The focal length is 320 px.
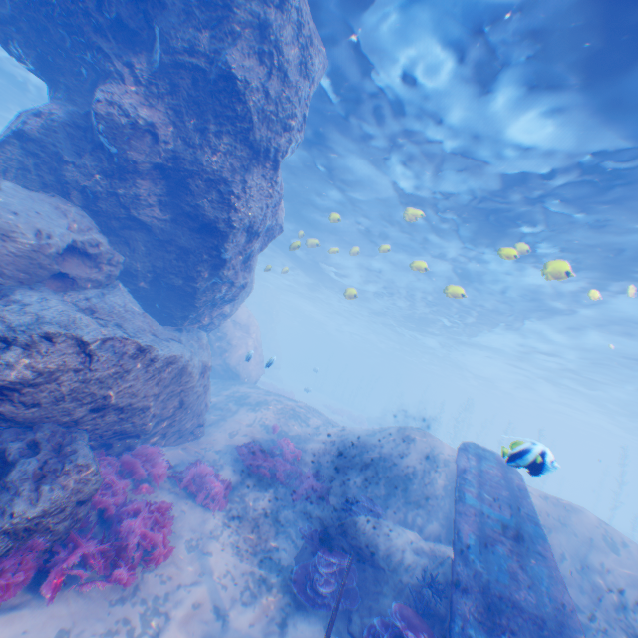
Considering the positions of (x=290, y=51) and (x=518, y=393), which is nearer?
(x=290, y=51)

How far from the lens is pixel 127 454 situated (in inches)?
291

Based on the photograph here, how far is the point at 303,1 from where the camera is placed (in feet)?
24.7

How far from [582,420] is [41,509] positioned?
224 ft

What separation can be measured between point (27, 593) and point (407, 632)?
5.92m

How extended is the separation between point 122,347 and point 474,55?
10.6 meters

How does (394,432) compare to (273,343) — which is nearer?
(394,432)

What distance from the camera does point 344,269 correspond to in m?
27.7

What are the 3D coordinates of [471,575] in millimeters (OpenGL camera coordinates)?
(3070, -5183, -6441)

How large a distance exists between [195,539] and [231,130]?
9.82 m

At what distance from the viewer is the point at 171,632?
5.14 meters

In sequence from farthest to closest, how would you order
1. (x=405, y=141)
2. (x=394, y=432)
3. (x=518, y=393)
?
1. (x=518, y=393)
2. (x=394, y=432)
3. (x=405, y=141)

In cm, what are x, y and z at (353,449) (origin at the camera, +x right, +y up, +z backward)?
(134, -507, -1243)

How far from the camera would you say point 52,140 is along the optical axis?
24.7 feet

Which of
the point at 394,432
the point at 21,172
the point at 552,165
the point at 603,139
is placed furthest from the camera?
the point at 394,432

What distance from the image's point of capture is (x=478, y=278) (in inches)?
757

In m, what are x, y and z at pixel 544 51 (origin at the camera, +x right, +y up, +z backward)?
(5.12, 6.07, -7.24)

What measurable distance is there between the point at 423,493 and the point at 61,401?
10.2 metres

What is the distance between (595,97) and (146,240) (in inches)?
480

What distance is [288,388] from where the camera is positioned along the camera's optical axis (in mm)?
42000

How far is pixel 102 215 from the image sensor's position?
27.8 feet

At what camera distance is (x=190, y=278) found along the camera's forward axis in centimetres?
973

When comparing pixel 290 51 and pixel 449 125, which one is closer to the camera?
pixel 290 51
